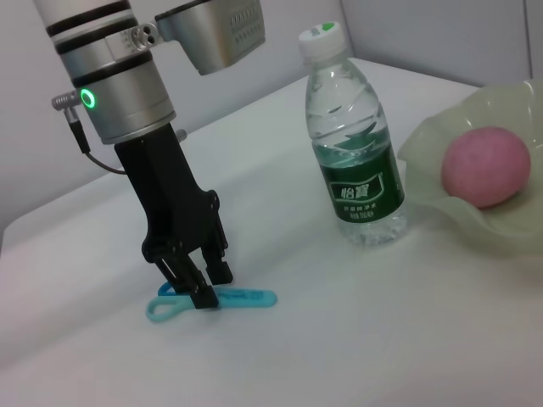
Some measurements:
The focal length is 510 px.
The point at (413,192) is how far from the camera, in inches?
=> 15.0
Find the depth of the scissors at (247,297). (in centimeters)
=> 41.9
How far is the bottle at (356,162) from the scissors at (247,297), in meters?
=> 0.141
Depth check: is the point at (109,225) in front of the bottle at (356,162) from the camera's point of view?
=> no
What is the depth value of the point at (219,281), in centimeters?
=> 44.6
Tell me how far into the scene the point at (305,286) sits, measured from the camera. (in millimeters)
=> 415
